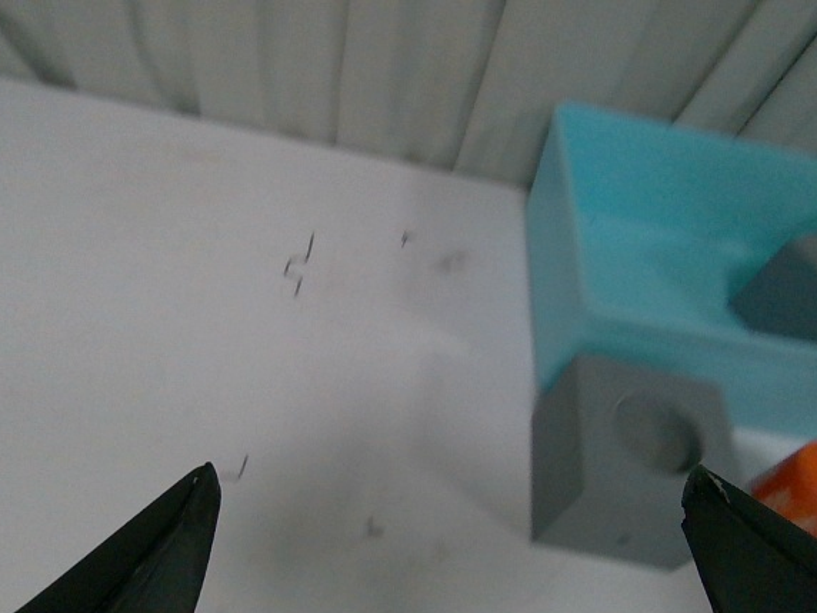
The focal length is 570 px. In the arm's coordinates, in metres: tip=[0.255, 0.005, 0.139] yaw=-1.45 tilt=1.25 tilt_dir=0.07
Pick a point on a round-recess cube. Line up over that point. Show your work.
Round-recess cube: at (630, 462)
Going straight down, the gripper lands: below the picture
Error right in the picture ≈ 0.145 m
Error up in the picture ≈ 0.103 m
Picture right, in the arm's axes = (cos(yaw), sin(yaw)) = (cos(-1.45), sin(-1.45)) = (0.121, -0.993)
Picture up, in the arm's axes = (-sin(yaw), cos(yaw)) = (0.993, 0.121)
Move = error right × picture right + error up × picture up = 0.145 × (0.121, -0.993) + 0.103 × (0.993, 0.121) = (0.120, -0.132) m
Target = tip + move = (0.255, 0.005) + (0.120, -0.132) = (0.375, -0.127) m
Length of the move = √(0.120² + (-0.132)²) = 0.178 m
Already lined up (within 0.02 m)? 0.178 ≥ 0.02, so no
